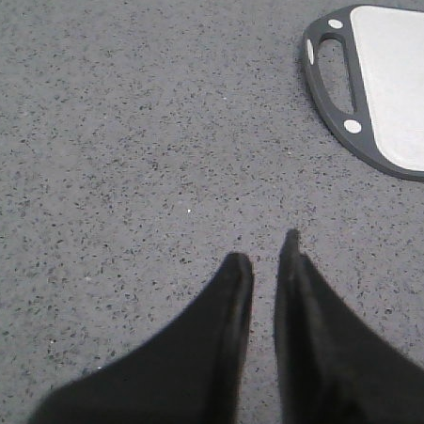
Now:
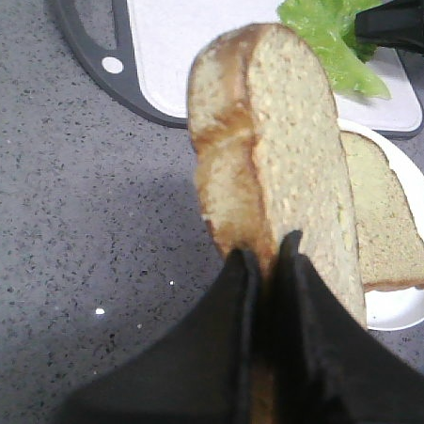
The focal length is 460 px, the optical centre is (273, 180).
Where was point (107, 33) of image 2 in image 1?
[346, 102]
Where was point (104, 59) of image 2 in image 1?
[346, 122]
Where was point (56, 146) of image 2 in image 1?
[309, 191]
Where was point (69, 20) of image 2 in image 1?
[318, 91]
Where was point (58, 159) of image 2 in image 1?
[311, 202]
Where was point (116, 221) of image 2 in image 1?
[360, 259]
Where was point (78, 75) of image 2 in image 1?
[324, 135]
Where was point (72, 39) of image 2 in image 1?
[321, 106]
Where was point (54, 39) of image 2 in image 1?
[305, 108]
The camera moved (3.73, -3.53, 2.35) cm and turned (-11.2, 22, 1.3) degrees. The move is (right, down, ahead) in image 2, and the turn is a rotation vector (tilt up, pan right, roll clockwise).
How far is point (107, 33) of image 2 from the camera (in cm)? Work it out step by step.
Same point in image 1: (346, 102)
Lens distortion: small
Corrected for the turn = (346, 102) rotated by (11.2, -22, -1.3) degrees = (162, 2)
Shift in x = 162 - 107 = 55 px
Pixels from centre = 162 - 273 = -111 px
Depth = (focal length · move right - pixels from centre · move ahead) / shift = (460 · 3.73 - (-111) · 2.35) / 55 = (1715.8 - (-260.85)) / 55 = 1976.65 / 55 = 35.9 cm
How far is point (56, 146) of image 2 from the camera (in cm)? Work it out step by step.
Same point in image 1: (309, 191)
Lens distortion: small
Corrected for the turn = (309, 191) rotated by (11.2, -22, -1.3) degrees = (125, 99)
Shift in x = 125 - 56 = 69 px
Pixels from centre = 125 - 273 = -148 px
Depth = (focal length · move right - pixels from centre · move ahead) / shift = (460 · 3.73 - (-148) · 2.35) / 69 = (1715.8 - (-347.8)) / 69 = 2063.6 / 69 = 29.9 cm
